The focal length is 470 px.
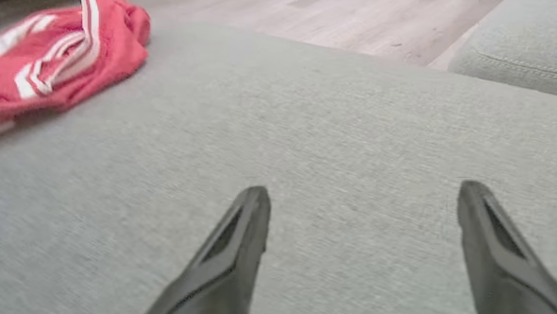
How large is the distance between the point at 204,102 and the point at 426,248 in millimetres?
215

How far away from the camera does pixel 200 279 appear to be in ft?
0.279

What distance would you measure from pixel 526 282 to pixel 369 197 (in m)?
0.170

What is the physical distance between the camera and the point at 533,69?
0.477 meters

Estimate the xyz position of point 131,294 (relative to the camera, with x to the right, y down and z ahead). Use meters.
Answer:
(-0.064, 0.061, 0.217)

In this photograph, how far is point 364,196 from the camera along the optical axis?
243mm

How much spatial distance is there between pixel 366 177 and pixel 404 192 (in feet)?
0.082

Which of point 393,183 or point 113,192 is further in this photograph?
point 113,192

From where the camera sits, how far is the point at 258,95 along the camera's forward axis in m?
0.366

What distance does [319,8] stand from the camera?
1.844m

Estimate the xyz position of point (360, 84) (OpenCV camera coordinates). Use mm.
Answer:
(66, -58, 371)

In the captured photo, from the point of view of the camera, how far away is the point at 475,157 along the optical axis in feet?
0.852

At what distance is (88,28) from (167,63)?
0.227 feet

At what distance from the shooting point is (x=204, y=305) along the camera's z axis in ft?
0.264

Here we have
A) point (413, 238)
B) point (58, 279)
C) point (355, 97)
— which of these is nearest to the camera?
point (413, 238)

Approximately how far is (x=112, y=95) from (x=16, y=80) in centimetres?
6.5

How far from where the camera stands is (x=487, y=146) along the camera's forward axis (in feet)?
0.886

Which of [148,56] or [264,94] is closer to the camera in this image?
[264,94]

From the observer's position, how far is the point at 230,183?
0.887 feet

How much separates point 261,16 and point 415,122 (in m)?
1.598

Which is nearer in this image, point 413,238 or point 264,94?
point 413,238

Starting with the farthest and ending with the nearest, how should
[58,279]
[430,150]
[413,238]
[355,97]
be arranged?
[355,97]
[430,150]
[58,279]
[413,238]

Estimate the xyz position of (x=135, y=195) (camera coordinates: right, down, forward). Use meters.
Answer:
(-0.078, 0.021, 0.276)
